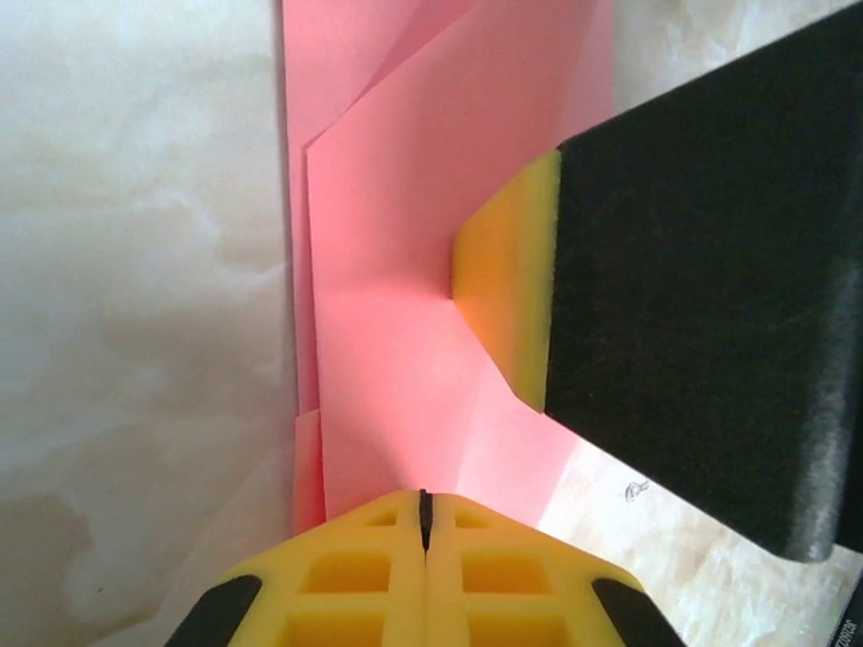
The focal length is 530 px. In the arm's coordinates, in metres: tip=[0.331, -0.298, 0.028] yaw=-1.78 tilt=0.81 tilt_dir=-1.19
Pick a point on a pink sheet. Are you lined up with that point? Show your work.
Pink sheet: pixel (451, 93)
Going straight down, the gripper lands at: (383, 501)
Error right in the image ≈ 0.015 m
Error up in the image ≈ 0.081 m
Image right, in the arm's axes = (cos(yaw), sin(yaw)) = (cos(-1.78), sin(-1.78)) = (-0.208, -0.978)
Image up, in the arm's axes = (-sin(yaw), cos(yaw)) = (0.978, -0.208)
Move = error right × image right + error up × image up = 0.015 × (-0.208, -0.978) + 0.081 × (0.978, -0.208) = (0.076, -0.032) m
Goal = tip + move = (0.331, -0.298) + (0.076, -0.032) = (0.407, -0.330) m
Length of the move = √(0.076² + (-0.032)²) = 0.082 m
Lined up (within 0.02 m)? 0.082 ≥ 0.02, so no
